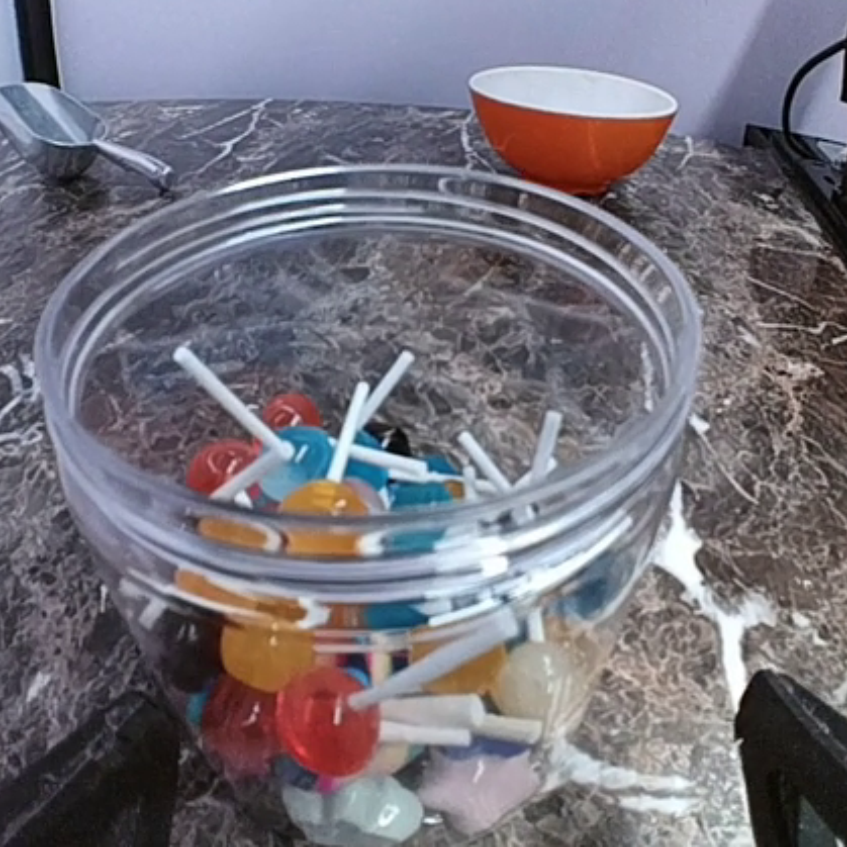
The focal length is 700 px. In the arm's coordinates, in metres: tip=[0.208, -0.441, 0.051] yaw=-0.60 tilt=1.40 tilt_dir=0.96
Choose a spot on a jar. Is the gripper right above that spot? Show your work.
Jar: at (383, 674)
Going straight down, the gripper lands at: (460, 732)
Gap right in the picture ≈ -0.011 m
Gap up in the picture ≈ 0.000 m
Picture right, in the arm's axes = (cos(yaw), sin(yaw)) = (cos(-0.60), sin(-0.60)) = (0.825, -0.565)
Picture up, in the arm's axes = (-sin(yaw), cos(yaw)) = (0.565, 0.825)
Move = gap right × picture right + gap up × picture up = -0.011 × (0.825, -0.565) + 0.000 × (0.565, 0.825) = (-0.009, 0.006) m
New position = tip + move = (0.208, -0.441) + (-0.009, 0.006) = (0.199, -0.435) m
Distance to move = √((-0.009)² + 0.006²) = 0.011 m
Lined up (within 0.02 m)? 0.011 < 0.02, so yes
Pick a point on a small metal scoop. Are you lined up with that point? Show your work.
Small metal scoop: at (53, 130)
Going straight down, the gripper lands at: (460, 732)
Gap right in the picture ≈ -0.244 m
Gap up in the picture ≈ 0.339 m
Picture right, in the arm's axes = (cos(yaw), sin(yaw)) = (cos(-0.60), sin(-0.60)) = (0.825, -0.565)
Picture up, in the arm's axes = (-sin(yaw), cos(yaw)) = (0.565, 0.825)
Move = gap right × picture right + gap up × picture up = -0.244 × (0.825, -0.565) + 0.339 × (0.565, 0.825) = (-0.010, 0.418) m
New position = tip + move = (0.208, -0.441) + (-0.010, 0.418) = (0.198, -0.023) m
Distance to move = √((-0.010)² + 0.418²) = 0.418 m
Lined up (within 0.02 m)? 0.418 ≥ 0.02, so no
